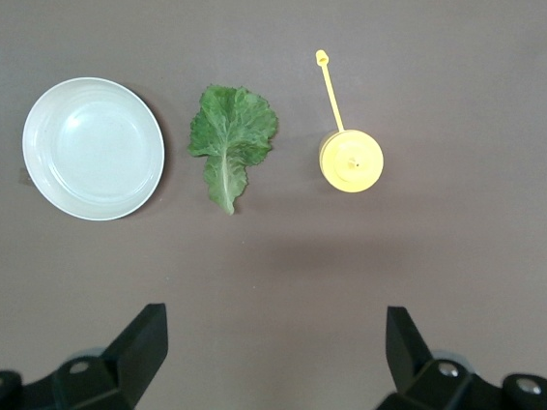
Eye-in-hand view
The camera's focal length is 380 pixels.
Prompt: How would you describe where the green lettuce leaf at (235, 122) is, relative to the fingers, on all three gripper axes? Answer in centimeters. Return JSON. Use signs: + is right and up and forward.
Response: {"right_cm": -8.1, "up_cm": 9.7, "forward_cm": 36.5}

